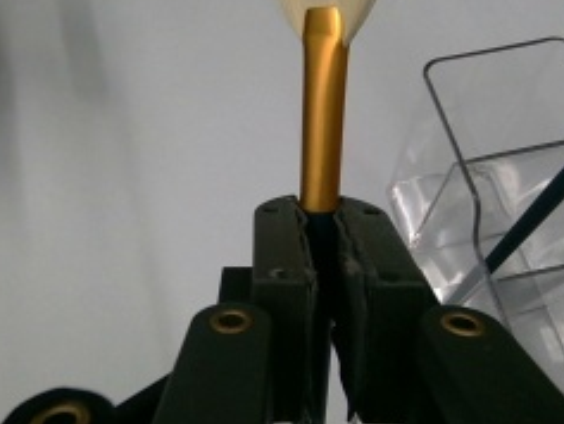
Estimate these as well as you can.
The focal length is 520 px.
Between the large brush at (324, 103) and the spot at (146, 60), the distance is 28.0 centimetres.
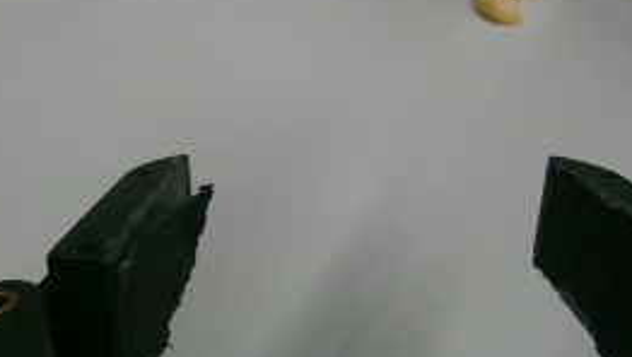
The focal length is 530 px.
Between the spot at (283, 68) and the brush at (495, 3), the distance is 12.1 centimetres.
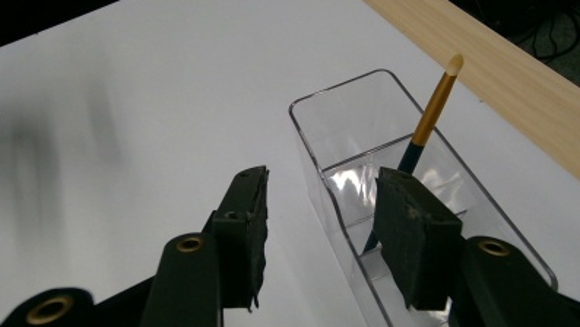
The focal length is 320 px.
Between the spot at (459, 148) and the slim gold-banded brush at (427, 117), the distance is 13.9 centimetres.
